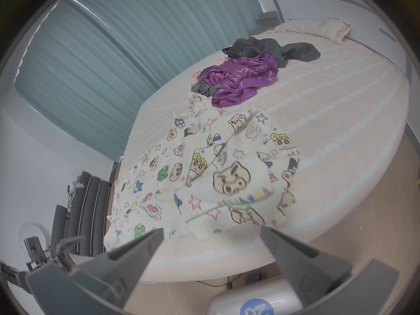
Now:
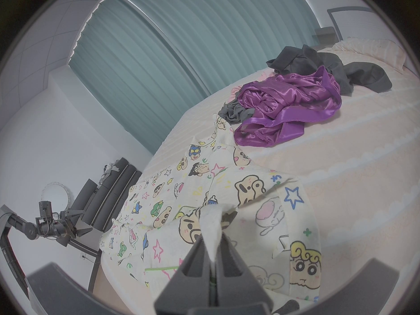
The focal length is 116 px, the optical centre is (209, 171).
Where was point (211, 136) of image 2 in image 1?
[188, 110]
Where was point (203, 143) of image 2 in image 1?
[183, 117]
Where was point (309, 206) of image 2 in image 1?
[271, 119]
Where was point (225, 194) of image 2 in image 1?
[224, 129]
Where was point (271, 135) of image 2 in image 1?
[237, 97]
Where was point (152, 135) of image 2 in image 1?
[108, 139]
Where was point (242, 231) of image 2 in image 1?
[242, 144]
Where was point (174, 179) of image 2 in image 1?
[168, 147]
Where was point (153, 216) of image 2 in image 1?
[162, 180]
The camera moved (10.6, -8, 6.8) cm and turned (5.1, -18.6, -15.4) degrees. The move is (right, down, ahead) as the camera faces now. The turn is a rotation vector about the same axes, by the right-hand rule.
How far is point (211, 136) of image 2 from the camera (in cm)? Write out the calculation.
In image 1: (188, 110)
Lens distortion: too large to triangulate
Depth ≈ 34.9 cm
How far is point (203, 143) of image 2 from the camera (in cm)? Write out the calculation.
In image 1: (183, 117)
Lens distortion: small
Without the rotation = (183, 117) rotated by (-5.1, 18.6, 15.4) degrees = (234, 129)
Shift in x = 234 − 203 = 31 px
Pixels from centre = 234 − 209 = 25 px
Depth = (focal length × move right − pixels from centre × move ahead) ÷ shift = (116 × 10.6 − 25 × 6.8) ÷ 31 = (1229.6 − 170) ÷ 31 = 1059.6 ÷ 31 = 34.2 cm
